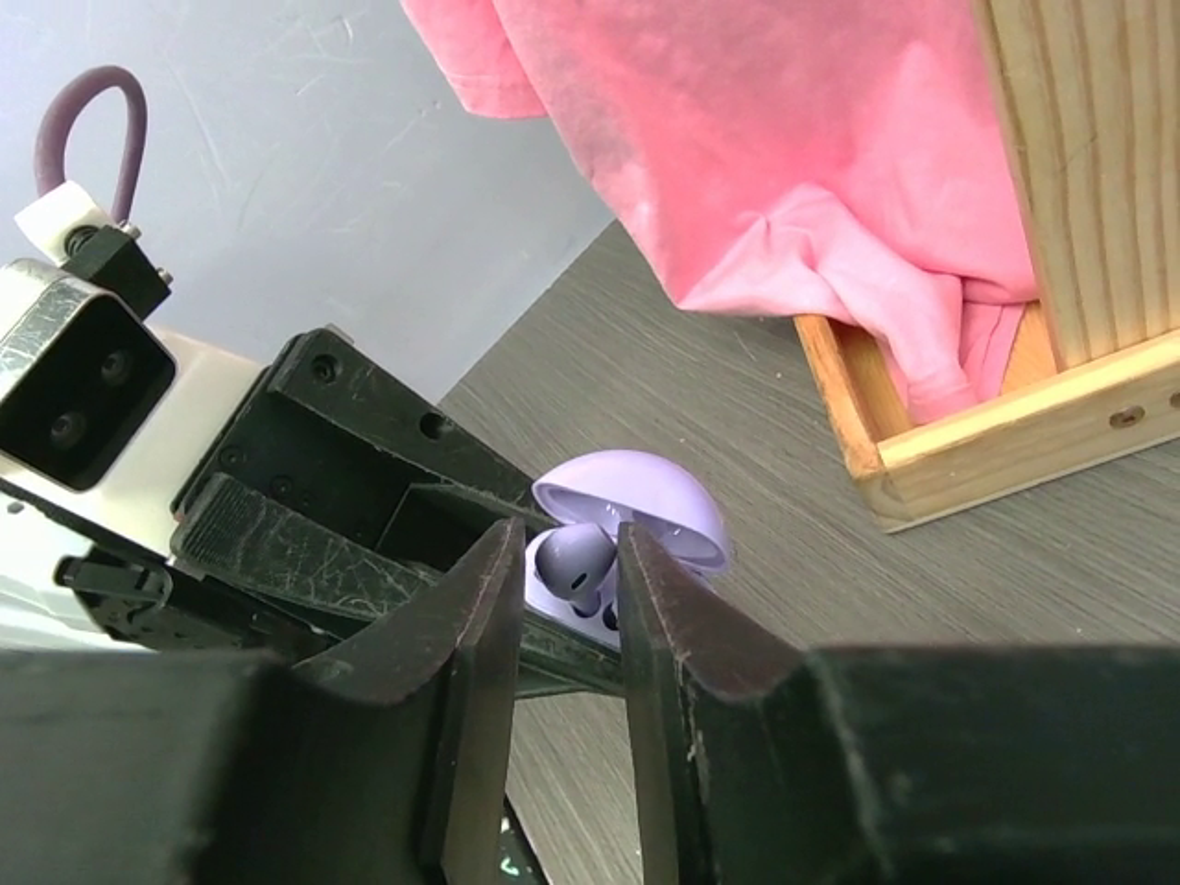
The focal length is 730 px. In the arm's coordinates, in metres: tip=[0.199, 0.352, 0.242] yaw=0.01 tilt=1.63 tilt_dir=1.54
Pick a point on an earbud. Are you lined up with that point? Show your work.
Earbud: pixel (576, 557)
Spot straight below the gripper: (590, 556)
Offset right in the picture ≈ -0.003 m
Offset up in the picture ≈ 0.001 m
Picture right, in the arm's axes = (cos(yaw), sin(yaw)) = (cos(0.01), sin(0.01)) = (1.000, 0.010)
Picture up, in the arm's axes = (-sin(yaw), cos(yaw)) = (-0.010, 1.000)
Move = offset right * picture right + offset up * picture up = -0.003 * (1.000, 0.010) + 0.001 * (-0.010, 1.000) = (-0.003, 0.001) m
New position = tip + move = (0.199, 0.352) + (-0.003, 0.001) = (0.196, 0.353) m
Distance to move = sqrt((-0.003)^2 + 0.001^2) = 0.003 m
Lined up (within 0.02 m)? 0.003 < 0.02, so yes
